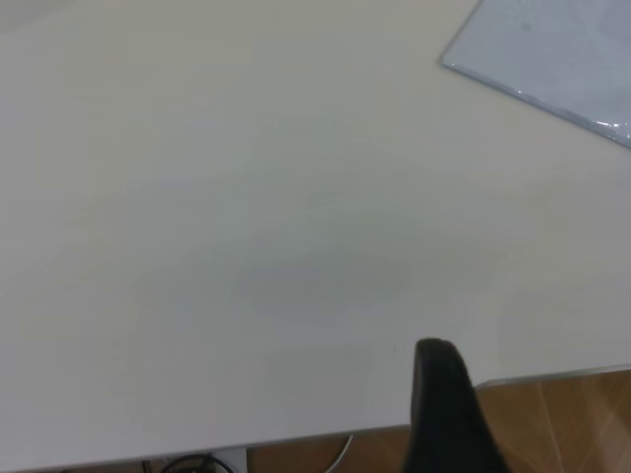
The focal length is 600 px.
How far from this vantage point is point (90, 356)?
1.593ft

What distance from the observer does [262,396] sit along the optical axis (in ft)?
1.526

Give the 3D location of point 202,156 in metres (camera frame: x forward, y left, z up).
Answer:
(0.563, 0.111, 0.082)

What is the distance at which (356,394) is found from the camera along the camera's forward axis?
0.462 m

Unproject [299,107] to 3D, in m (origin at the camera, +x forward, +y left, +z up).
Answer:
(0.580, 0.022, 0.131)

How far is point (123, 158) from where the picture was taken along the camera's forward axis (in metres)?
0.565

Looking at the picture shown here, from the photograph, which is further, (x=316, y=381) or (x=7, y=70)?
(x=7, y=70)

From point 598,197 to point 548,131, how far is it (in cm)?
7.7

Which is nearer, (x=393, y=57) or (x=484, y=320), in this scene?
(x=484, y=320)

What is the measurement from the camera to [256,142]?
0.566m

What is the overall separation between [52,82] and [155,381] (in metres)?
0.331

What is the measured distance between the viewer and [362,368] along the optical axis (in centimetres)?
47.1

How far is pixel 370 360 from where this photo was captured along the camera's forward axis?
18.63 inches

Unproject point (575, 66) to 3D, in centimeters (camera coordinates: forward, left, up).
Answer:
(58.0, -24.0, 16.9)

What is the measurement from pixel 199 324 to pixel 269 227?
0.103m

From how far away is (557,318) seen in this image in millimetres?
480

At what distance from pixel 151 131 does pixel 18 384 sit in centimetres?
25.1

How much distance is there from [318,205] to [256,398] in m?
0.175

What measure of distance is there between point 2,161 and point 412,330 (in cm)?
40.9

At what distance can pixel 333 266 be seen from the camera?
20.03 inches

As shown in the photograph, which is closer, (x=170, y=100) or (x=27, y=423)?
(x=27, y=423)
